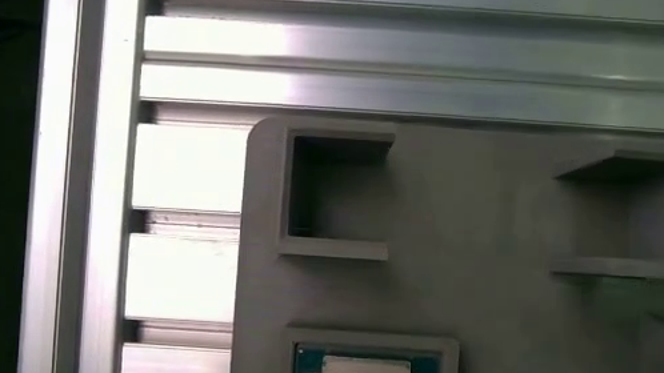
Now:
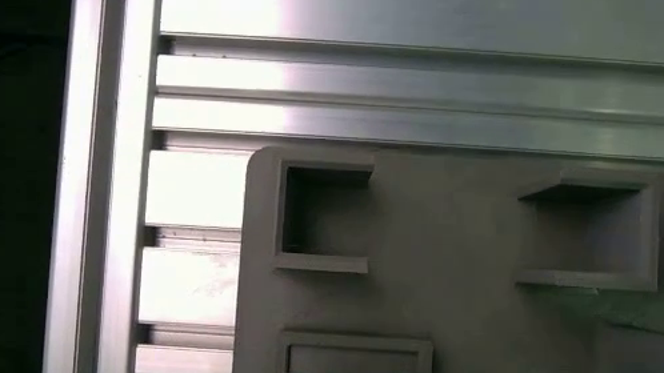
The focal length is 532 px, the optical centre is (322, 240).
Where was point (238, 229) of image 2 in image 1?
[237, 213]
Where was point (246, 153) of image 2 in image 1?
[245, 128]
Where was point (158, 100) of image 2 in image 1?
[146, 67]
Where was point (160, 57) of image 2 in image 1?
[148, 19]
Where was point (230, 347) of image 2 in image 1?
[228, 346]
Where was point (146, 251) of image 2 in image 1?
[133, 237]
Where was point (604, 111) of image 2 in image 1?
[651, 79]
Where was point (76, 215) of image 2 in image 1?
[54, 197]
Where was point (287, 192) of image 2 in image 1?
[294, 167]
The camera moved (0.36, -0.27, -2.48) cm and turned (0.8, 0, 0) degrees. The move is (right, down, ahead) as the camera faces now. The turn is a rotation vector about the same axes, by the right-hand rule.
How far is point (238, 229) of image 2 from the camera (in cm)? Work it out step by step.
Same point in image 1: (237, 213)
Lens distortion: small
Corrected for the turn = (237, 213) rotated by (-0.8, 0, 0) degrees = (237, 220)
Parallax in y = 220 - 229 = -9 px, too small to triangulate
Depth ≈ 21.7 cm
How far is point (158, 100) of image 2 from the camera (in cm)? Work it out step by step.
Same point in image 1: (146, 67)
Lens distortion: small
Corrected for the turn = (146, 67) rotated by (-0.8, 0, 0) degrees = (147, 75)
Parallax in y = 75 - 100 = -25 px
Pixels from centre = 75 - 240 = -165 px
Depth = (focal length · move down - pixels from centre · move ahead) / parallax = (532 · (-0.27) - (-165) · (-2.48)) / (-25) = (-143.64 - 409.2) / (-25) = -552.84 / (-25) = 22.1 cm
